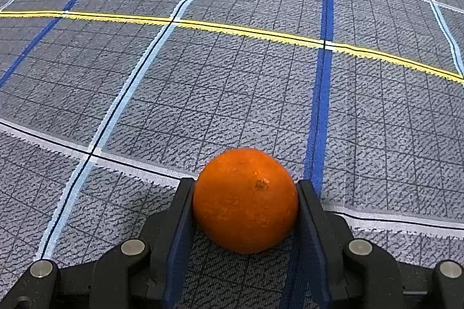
A grasp on the orange requires a jaw opening of about 1.5 inches.
